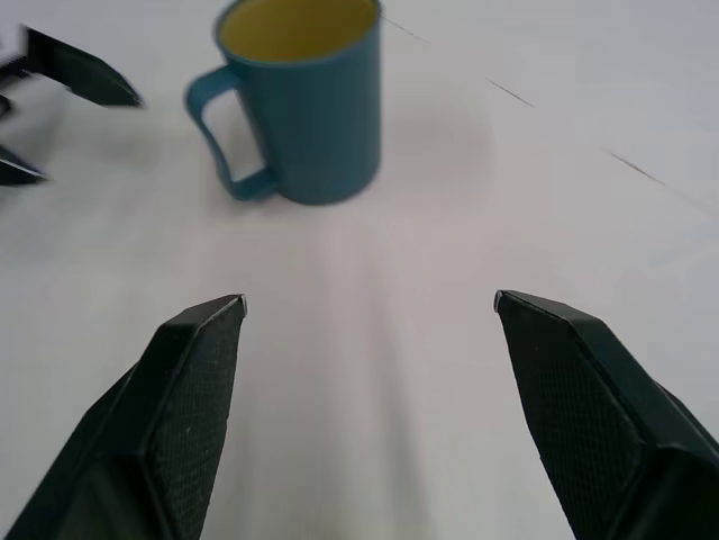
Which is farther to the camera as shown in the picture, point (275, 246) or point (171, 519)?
point (275, 246)

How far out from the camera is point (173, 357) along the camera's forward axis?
0.07 meters

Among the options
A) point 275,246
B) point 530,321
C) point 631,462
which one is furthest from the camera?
point 275,246

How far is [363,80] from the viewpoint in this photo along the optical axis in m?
0.20

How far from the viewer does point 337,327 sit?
0.21 meters

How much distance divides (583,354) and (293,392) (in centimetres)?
15.1

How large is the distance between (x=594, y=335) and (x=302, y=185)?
0.626ft

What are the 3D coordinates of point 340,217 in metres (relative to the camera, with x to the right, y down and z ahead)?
(-0.007, -0.029, 0.251)

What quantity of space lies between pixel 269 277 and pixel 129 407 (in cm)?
17.4

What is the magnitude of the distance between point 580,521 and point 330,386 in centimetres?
14.0

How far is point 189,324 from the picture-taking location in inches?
2.99

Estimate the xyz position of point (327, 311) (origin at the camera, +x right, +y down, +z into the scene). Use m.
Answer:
(-0.013, 0.021, 0.220)

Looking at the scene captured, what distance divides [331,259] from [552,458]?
17.0cm

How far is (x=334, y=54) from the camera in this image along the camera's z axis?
0.18 meters

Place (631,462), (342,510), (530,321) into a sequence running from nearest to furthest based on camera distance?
(631,462), (530,321), (342,510)

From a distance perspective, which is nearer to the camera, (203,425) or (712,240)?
(203,425)

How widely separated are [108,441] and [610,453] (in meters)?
0.07

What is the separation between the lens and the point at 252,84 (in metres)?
0.20

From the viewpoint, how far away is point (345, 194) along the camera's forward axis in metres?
0.25

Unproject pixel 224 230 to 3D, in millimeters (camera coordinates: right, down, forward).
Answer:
(-74, -22, 252)

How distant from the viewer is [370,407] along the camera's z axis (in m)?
0.19

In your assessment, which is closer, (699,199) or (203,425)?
(203,425)

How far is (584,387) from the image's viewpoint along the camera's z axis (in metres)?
0.07
